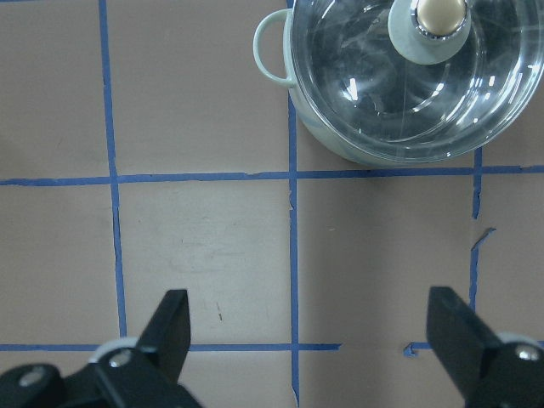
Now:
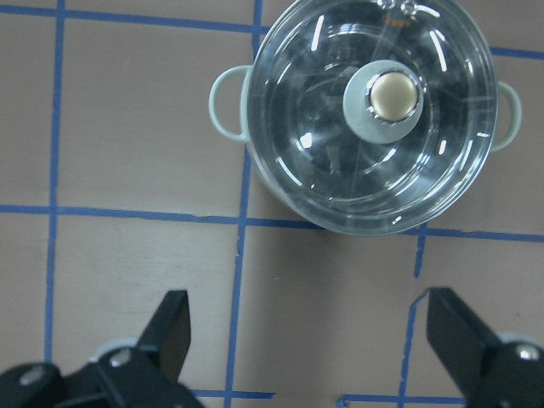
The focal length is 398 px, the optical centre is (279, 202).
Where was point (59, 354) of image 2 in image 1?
[133, 315]
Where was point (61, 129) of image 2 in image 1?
[115, 102]
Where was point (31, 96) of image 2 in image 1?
[85, 73]
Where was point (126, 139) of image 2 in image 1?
[175, 105]
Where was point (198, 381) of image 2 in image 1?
[264, 335]
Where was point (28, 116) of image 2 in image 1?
[84, 92]
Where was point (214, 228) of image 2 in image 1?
[266, 184]
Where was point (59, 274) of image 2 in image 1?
[125, 239]
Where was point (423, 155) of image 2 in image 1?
[476, 78]
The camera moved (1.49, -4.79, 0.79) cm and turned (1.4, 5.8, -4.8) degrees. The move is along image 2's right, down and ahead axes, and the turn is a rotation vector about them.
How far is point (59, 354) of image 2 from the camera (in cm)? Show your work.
Same point in image 1: (133, 315)
Lens distortion: small
Corrected for the turn = (133, 315) rotated by (-1.4, -5.8, 4.8) degrees = (74, 316)
Parallax in y = 316 − 354 = -38 px
Pixels from centre = 316 − 202 = 114 px
Depth = (focal length × move down − pixels from centre × move ahead) ÷ parallax = (398 × (-4.79) − 114 × 0.79) ÷ (-38) = (-1906.42 − 90.06) ÷ (-38) = -1996.48 ÷ (-38) = 52.5 cm
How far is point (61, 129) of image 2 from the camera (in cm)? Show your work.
Same point in image 1: (115, 102)
Lens distortion: small
Corrected for the turn = (115, 102) rotated by (-1.4, -5.8, 4.8) degrees = (76, 92)
Parallax in y = 92 − 129 = -37 px
Pixels from centre = 92 − 202 = -110 px
Depth = (focal length × move down − pixels from centre × move ahead) ÷ parallax = (398 × (-4.79) − (-110) × 0.79) ÷ (-37) = (-1906.42 − (-86.9)) ÷ (-37) = -1819.52 ÷ (-37) = 49.2 cm
